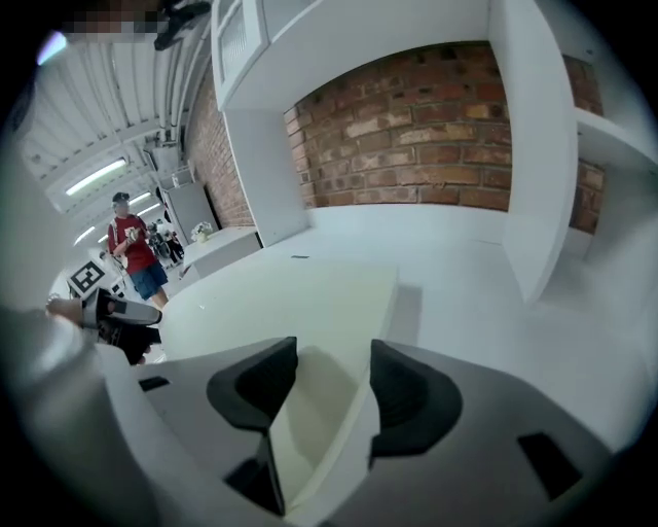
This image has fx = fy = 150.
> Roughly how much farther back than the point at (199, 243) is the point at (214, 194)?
About 36.8 centimeters.
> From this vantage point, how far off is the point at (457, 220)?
About 32.1 centimeters.
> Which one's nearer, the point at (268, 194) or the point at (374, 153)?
The point at (374, 153).
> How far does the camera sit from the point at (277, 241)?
About 57.6 centimeters.
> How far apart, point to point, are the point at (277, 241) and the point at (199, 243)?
About 129.3 centimeters.
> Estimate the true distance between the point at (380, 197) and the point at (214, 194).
About 214.3 centimeters.
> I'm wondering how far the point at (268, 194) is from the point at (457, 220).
About 59.0 centimeters.
